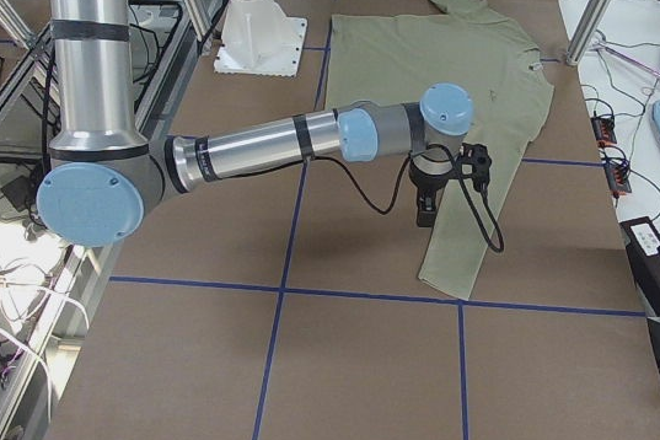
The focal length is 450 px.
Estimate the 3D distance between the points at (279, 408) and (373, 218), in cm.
45.5
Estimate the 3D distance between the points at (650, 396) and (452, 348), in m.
0.392
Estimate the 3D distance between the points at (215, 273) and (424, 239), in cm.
49.4
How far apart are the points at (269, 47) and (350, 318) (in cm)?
87.5
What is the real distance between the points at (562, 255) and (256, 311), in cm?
71.5
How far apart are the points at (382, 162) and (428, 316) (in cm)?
42.0
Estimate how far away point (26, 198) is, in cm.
194.2
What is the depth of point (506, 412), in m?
0.883
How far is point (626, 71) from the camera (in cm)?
157.2
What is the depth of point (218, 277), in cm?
103.7
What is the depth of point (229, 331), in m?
0.970
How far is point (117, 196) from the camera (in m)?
0.566
